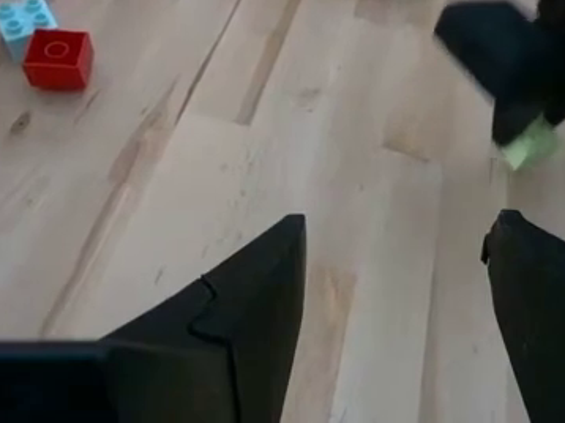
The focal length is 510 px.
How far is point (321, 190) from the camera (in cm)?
31.8
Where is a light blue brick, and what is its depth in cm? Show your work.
Position in the image: (24, 14)
Edges: (2, 37), (51, 12)
Size in pixels = sqrt((51 - 2)^2 + (37 - 12)^2) = 55 px
Real size ≈ 3.3 cm
Depth = focal length * real size / size in pixels = 510 * 3.3 / 55 = 30.6 cm
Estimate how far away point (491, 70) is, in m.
0.239
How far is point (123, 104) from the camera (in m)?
0.326
